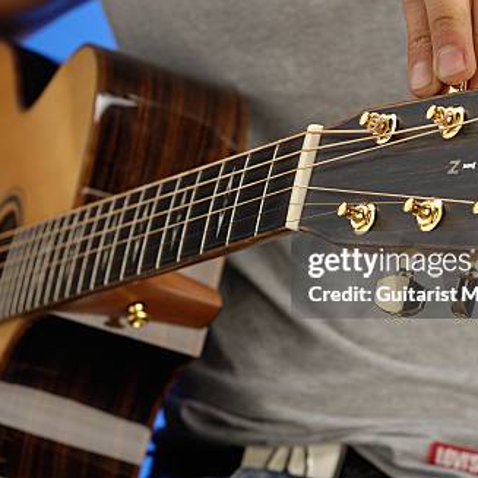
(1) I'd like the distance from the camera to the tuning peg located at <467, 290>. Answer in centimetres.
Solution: approx. 89.4 centimetres
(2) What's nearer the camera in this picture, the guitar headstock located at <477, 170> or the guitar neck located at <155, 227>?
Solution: the guitar headstock
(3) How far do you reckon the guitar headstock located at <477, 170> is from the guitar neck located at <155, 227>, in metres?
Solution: approx. 0.287 metres
